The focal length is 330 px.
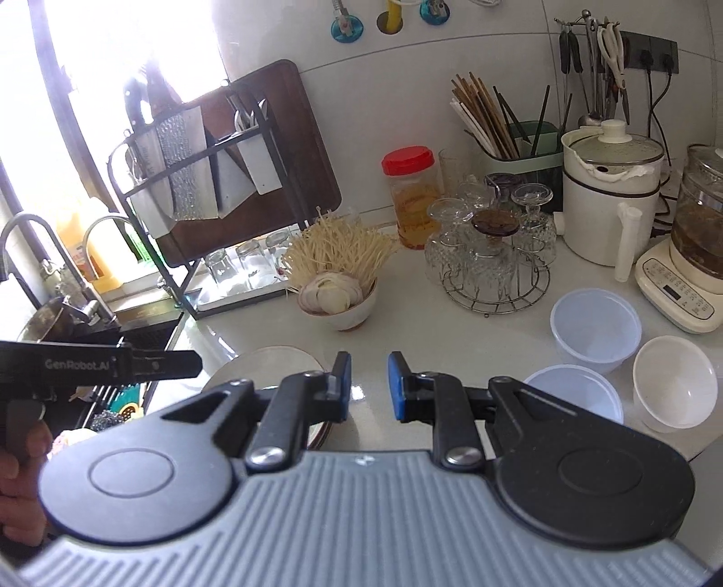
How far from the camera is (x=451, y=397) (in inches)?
3.20

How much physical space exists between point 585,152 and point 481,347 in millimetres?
319

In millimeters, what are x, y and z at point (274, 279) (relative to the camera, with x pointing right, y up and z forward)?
(-175, -3, 624)

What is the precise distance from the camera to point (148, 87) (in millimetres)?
363

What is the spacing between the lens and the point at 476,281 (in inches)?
16.06

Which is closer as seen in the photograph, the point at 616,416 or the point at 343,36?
the point at 616,416

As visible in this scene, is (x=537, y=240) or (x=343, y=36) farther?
(x=343, y=36)

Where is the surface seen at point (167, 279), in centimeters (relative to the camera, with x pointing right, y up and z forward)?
(-37.4, -0.4, 55.2)

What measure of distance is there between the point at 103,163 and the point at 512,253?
101.8 centimetres

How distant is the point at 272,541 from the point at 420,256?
0.573m

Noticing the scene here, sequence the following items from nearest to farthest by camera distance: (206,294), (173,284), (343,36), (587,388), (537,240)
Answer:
(587,388), (537,240), (343,36), (173,284), (206,294)

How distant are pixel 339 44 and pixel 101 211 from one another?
0.783 metres

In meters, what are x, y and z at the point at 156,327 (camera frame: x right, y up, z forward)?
(-0.486, -0.116, 0.663)

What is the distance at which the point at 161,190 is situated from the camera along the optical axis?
1.530 ft

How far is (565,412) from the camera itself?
0.065 metres

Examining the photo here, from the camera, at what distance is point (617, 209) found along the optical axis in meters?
0.366

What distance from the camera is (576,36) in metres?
0.399

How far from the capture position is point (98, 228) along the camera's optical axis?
27.75 inches

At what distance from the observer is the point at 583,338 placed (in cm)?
36.1

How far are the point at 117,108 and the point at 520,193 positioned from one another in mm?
930

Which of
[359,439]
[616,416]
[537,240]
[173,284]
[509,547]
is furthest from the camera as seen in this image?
[173,284]

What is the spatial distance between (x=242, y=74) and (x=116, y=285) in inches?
27.17

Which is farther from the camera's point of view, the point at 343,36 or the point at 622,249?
the point at 343,36
